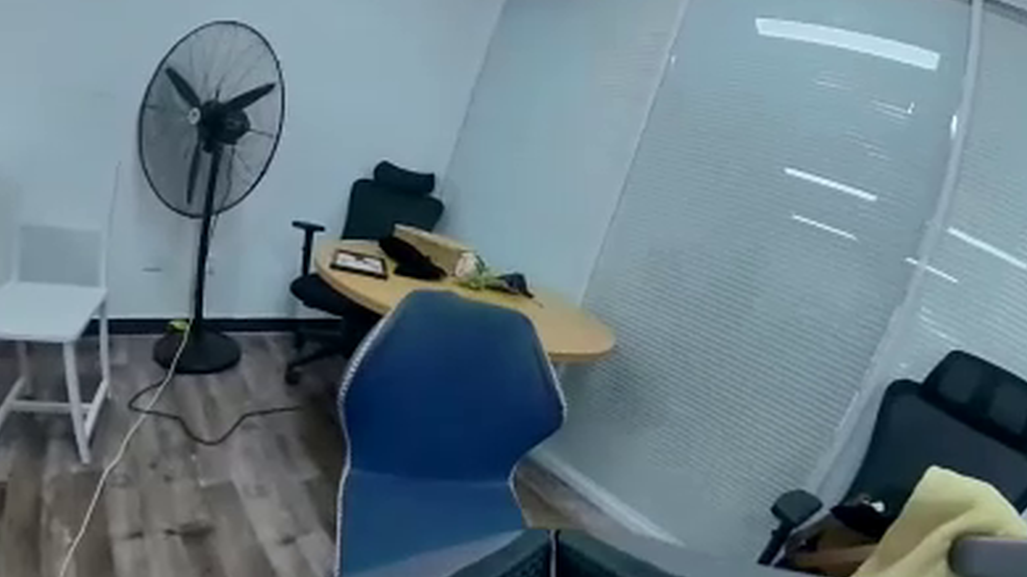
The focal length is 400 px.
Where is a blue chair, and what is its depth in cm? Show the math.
Position in the image: (433, 436)
Edges: (343, 434), (549, 434)
Size in pixels = 549 - 343 = 206 px
True size ≈ 42.0 cm
Distance = focal length · true size / size in pixels = 400 · 42.0 / 206 = 81.6 cm
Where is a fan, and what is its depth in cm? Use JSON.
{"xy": [209, 130], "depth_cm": 113.5}
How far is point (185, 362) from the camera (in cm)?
132.7
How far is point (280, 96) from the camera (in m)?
1.097
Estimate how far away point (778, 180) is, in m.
1.153
